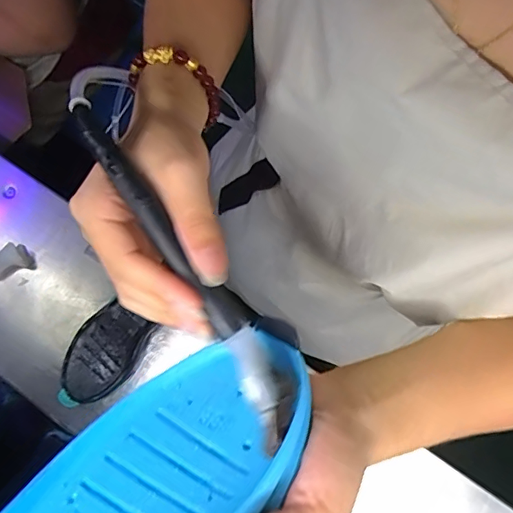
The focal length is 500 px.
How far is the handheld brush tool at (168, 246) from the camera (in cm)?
22.7
